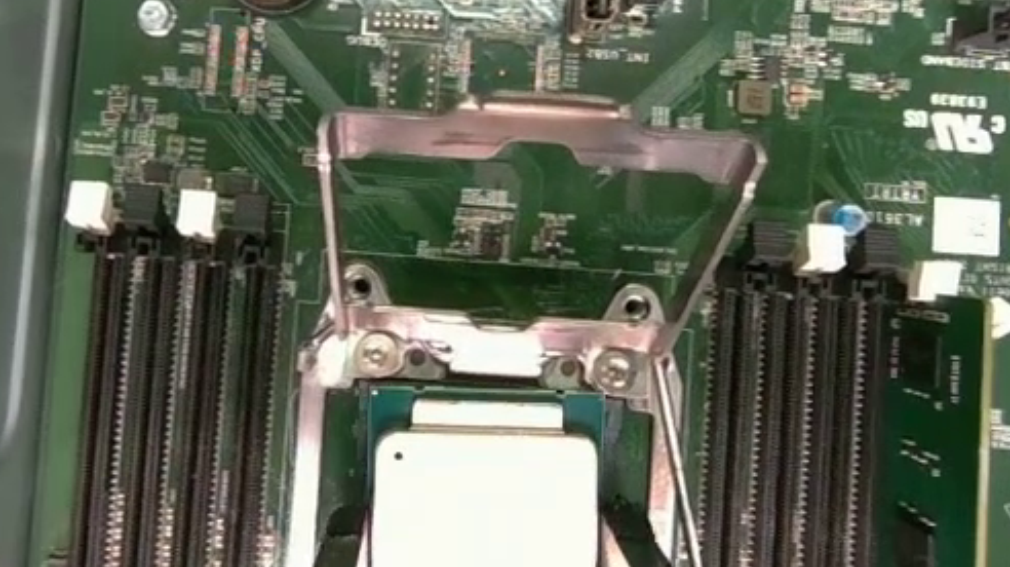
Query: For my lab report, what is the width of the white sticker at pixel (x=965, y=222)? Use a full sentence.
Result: The width across the white sticker at pixel (x=965, y=222) works out to 1.3 centimeters.
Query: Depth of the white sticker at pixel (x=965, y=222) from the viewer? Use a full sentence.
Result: Relative to the camera, the white sticker at pixel (x=965, y=222) sits at a depth of 16.4 centimeters.
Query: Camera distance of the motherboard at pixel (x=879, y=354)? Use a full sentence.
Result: From the viewpoint of this photo, the motherboard at pixel (x=879, y=354) is 15.8 centimeters away.
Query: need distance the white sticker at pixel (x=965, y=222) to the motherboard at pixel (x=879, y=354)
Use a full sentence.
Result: The estimated distance from the motherboard at pixel (x=879, y=354) to the white sticker at pixel (x=965, y=222) is 3.4 centimeters.
